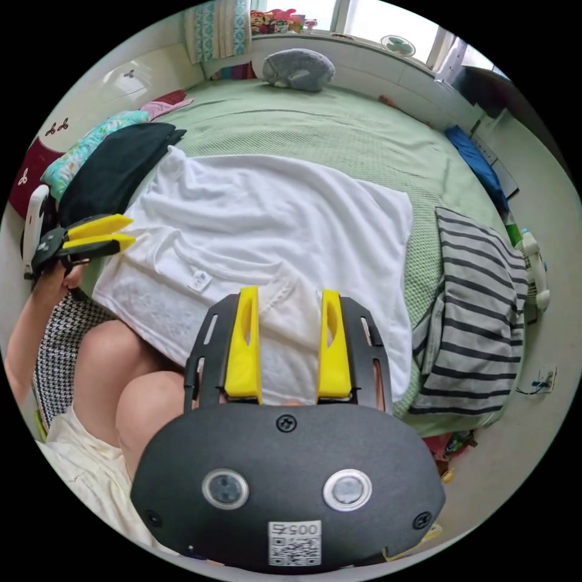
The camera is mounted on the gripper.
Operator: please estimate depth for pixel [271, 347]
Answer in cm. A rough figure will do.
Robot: It's roughly 19 centimeters from the lens.
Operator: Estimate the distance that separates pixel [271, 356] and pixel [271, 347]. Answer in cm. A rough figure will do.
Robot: Around 1 centimeter.
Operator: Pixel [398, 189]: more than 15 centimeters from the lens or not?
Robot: yes
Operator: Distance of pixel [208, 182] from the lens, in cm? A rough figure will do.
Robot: Close to 26 centimeters.
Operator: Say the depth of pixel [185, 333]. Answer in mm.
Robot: Looks like 194 millimeters.
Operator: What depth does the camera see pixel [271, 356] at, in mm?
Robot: 188 millimeters, roughly.
